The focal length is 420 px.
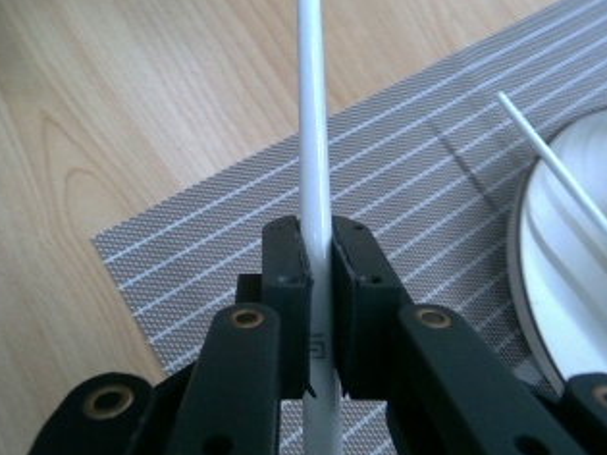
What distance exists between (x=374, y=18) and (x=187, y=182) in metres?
0.148

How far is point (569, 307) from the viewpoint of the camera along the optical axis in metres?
0.213

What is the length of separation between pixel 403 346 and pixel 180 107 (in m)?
0.170

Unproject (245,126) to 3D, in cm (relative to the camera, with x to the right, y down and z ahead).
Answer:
(-2.9, -5.0, 20.5)

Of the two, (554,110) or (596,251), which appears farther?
(554,110)

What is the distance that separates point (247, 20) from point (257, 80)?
0.037 meters

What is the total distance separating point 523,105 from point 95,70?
236mm

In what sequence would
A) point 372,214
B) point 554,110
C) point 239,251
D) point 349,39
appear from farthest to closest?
point 554,110 > point 349,39 > point 372,214 > point 239,251

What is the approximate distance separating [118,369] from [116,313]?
0.072 feet

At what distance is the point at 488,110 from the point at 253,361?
0.233 m

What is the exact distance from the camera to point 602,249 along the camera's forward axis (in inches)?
8.99

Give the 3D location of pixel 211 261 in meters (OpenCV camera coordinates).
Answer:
(-0.041, 0.015, 0.182)

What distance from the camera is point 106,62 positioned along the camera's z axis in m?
0.197

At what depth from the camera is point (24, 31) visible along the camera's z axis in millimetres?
191

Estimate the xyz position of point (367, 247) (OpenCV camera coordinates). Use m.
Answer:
(0.013, 0.004, 0.089)

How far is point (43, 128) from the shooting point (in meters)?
0.180

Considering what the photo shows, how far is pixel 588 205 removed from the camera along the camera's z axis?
0.197 meters

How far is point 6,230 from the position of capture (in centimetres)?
16.4

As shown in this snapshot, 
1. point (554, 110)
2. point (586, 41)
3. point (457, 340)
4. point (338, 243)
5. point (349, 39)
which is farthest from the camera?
point (586, 41)

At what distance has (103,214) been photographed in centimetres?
17.6

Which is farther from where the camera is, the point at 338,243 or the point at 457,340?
the point at 338,243

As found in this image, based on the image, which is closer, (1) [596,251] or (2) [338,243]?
(2) [338,243]

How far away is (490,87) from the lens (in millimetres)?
250
